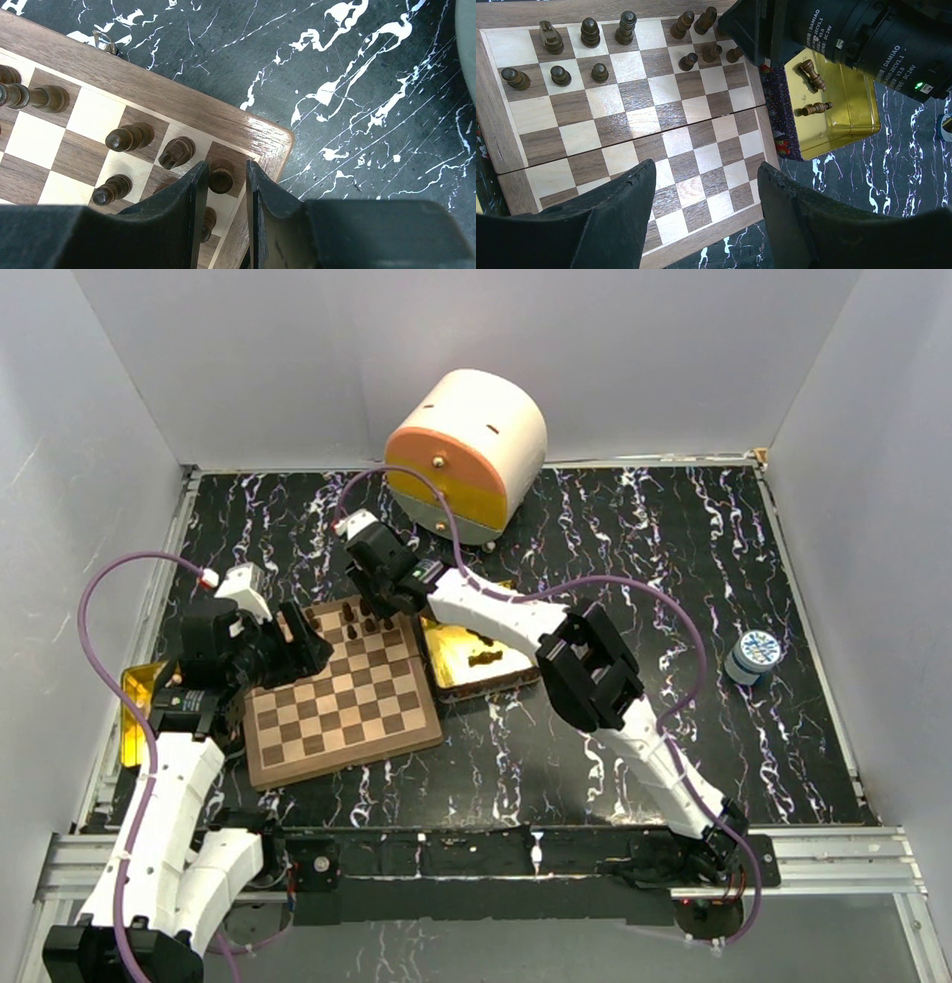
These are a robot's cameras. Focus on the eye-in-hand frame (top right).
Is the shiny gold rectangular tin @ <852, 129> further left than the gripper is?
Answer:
no
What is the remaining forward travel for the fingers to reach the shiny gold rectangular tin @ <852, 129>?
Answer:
18.5 centimetres
